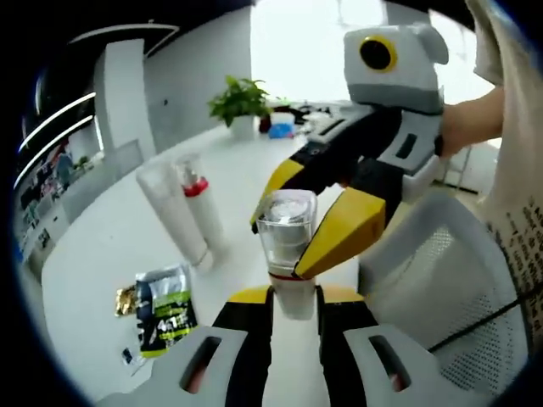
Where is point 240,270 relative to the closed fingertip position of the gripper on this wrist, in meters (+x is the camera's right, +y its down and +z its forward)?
(-0.073, 0.045, 0.137)

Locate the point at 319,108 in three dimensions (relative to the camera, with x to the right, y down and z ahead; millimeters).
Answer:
(253, -839, 1337)

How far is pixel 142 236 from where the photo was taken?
32.0 cm

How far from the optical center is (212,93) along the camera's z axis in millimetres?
2037

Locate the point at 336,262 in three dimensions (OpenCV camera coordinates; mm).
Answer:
(22, 25, 79)

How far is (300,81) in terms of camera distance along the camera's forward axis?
6.052 feet

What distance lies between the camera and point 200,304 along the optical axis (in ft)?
0.684

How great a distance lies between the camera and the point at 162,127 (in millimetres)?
2392

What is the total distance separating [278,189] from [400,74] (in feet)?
0.367

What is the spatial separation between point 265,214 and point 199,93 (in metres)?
2.922

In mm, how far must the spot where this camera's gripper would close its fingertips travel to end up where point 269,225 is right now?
62

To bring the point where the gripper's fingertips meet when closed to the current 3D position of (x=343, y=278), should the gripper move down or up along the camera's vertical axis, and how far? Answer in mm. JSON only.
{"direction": "down", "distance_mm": 51}

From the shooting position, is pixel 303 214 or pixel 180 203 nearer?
pixel 303 214

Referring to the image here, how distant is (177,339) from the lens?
0.156 meters

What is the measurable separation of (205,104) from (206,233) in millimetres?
2709

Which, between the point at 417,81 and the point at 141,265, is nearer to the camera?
the point at 417,81

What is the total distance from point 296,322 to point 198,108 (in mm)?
2954

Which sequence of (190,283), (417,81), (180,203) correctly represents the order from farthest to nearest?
(190,283)
(180,203)
(417,81)

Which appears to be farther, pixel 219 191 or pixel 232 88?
pixel 232 88

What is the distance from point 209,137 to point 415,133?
1240 mm

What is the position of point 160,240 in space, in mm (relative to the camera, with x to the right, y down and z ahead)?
(-278, 68, 313)

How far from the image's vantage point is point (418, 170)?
7.3cm

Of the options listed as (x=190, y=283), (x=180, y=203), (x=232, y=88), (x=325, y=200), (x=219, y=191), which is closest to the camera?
(x=180, y=203)

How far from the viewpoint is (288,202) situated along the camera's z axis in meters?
0.088

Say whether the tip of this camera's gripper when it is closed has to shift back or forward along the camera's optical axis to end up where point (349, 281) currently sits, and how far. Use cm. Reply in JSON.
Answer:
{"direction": "forward", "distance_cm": 11.0}

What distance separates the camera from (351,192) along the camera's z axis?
8.0 cm

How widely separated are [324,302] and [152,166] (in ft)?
0.659
